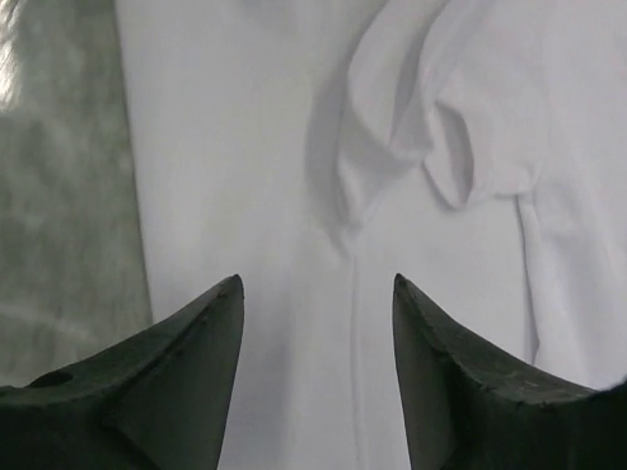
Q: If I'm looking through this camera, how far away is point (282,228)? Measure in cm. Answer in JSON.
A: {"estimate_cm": 22.5}
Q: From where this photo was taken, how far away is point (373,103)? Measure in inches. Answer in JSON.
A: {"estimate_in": 9.0}
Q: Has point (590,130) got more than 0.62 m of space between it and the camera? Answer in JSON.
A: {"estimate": false}
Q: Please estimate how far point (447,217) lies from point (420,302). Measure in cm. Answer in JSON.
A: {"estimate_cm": 14.0}
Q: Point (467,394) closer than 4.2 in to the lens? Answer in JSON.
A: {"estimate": true}
